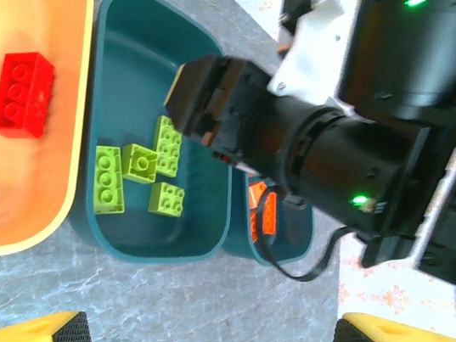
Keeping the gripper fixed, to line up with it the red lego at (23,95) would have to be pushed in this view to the right.
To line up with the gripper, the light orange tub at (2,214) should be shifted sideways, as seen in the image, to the right.
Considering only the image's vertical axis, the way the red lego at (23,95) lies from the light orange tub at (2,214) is up.
